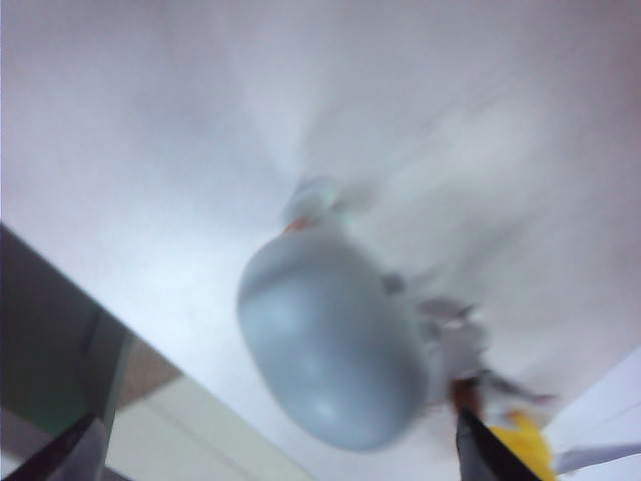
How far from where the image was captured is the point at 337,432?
3.50 inches

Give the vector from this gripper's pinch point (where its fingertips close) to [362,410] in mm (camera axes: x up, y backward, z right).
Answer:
(5, 10, 16)

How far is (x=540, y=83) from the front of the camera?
14.9 centimetres

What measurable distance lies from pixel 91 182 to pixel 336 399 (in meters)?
0.112

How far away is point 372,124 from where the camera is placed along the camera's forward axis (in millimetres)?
149

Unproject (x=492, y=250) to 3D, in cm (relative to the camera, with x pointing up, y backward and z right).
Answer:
(-0.4, -17.9, 6.5)

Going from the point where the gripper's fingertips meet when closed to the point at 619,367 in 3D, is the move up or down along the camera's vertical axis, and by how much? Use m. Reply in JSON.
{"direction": "down", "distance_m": 0.025}

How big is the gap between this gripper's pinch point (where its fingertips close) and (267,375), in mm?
11

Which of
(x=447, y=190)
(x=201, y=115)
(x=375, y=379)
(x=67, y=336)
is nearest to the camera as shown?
(x=375, y=379)

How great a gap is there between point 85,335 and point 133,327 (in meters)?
0.321

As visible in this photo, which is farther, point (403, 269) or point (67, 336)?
point (67, 336)

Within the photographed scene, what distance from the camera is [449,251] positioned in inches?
6.96

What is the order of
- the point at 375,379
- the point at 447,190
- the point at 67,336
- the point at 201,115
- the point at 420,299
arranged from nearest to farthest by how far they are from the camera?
the point at 375,379 < the point at 201,115 < the point at 447,190 < the point at 420,299 < the point at 67,336

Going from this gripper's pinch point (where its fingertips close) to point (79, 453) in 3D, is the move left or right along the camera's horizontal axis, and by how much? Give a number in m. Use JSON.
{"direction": "left", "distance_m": 0.038}

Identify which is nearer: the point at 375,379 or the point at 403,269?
the point at 375,379

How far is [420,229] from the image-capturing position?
171mm

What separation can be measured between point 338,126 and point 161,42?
5.7 cm

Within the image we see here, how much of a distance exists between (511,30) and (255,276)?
0.364ft

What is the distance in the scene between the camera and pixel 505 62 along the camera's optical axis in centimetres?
14.4

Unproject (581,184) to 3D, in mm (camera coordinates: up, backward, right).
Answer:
(20, -169, 94)

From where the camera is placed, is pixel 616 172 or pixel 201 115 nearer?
pixel 201 115

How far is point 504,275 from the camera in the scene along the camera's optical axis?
185 mm

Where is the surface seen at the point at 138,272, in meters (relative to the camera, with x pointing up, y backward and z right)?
(-0.012, -0.167, -0.068)

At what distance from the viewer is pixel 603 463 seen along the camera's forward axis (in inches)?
10.30

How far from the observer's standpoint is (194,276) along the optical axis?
17.0cm

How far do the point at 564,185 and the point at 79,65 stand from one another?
0.165 meters

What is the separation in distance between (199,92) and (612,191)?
0.152 metres
